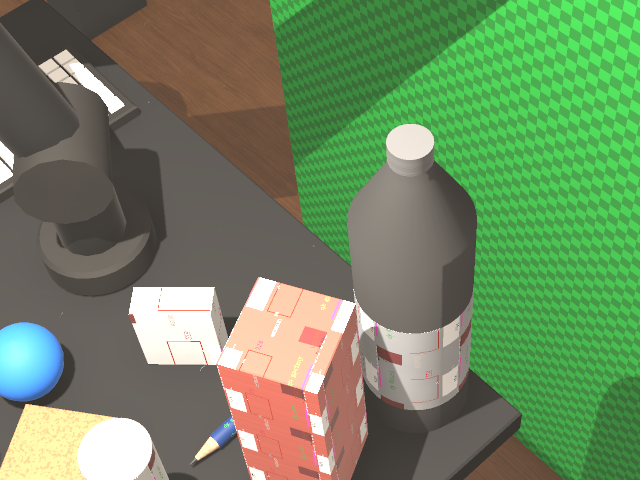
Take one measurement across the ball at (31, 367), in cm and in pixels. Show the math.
Real span ≈ 6.3 cm
Opposite edges: (31, 399), (32, 323)
Span in pixels = √((32 - 31)² + (399 - 323)²) = 76 px
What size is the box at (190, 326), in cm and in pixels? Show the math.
Real span ≈ 7.7 cm
Opposite edges: (133, 326), (224, 326)
Span in pixels = 224 - 133 = 91 px
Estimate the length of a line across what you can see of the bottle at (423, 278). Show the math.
Real span ≈ 8.4 cm
Opposite edges: (353, 278), (473, 278)
Span in pixels = 473 - 353 = 120 px
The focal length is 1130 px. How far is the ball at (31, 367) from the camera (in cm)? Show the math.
Depth = focal length × real span / span in pixels = 1130 × 6.3 / 76 = 93.7 cm
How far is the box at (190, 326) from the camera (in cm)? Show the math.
Depth = focal length × real span / span in pixels = 1130 × 7.7 / 91 = 95.6 cm
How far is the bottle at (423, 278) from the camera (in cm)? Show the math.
Depth = focal length × real span / span in pixels = 1130 × 8.4 / 120 = 79.1 cm
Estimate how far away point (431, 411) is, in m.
0.90
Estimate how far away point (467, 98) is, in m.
1.34
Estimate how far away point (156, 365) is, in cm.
98.7
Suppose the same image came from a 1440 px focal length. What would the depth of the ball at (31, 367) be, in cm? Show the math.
Depth = focal length × real span / span in pixels = 1440 × 6.3 / 76 = 119.4 cm
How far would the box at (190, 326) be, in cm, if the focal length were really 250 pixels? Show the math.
Depth = focal length × real span / span in pixels = 250 × 7.7 / 91 = 21.2 cm
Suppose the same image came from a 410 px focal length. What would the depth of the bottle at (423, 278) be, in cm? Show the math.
Depth = focal length × real span / span in pixels = 410 × 8.4 / 120 = 28.7 cm
